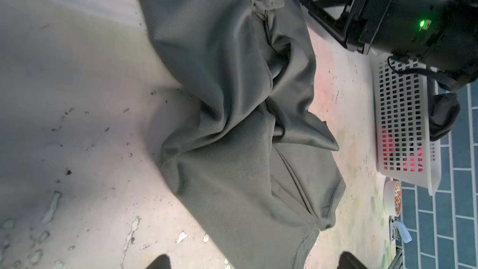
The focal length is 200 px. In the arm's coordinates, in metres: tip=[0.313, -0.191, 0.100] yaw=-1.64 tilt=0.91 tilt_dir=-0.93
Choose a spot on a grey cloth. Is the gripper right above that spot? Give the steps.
Grey cloth: at (249, 169)
Going straight down, the gripper lands at: (174, 222)
Error right in the image ≈ 0.046 m
Error up in the image ≈ 0.038 m
Image right, in the arm's axes = (cos(yaw), sin(yaw)) = (cos(-1.64), sin(-1.64)) = (-0.069, -0.998)
Image up, in the arm's axes = (-sin(yaw), cos(yaw)) = (0.998, -0.069)
Move = error right · image right + error up · image up = 0.046 · (-0.069, -0.998) + 0.038 · (0.998, -0.069) = (0.035, -0.049) m
Goal = tip + move = (0.313, -0.191) + (0.035, -0.049) = (0.348, -0.240) m
Length of the move = √(0.035² + (-0.049)²) = 0.060 m
Lined up (within 0.02 m)? 0.060 ≥ 0.02, so no
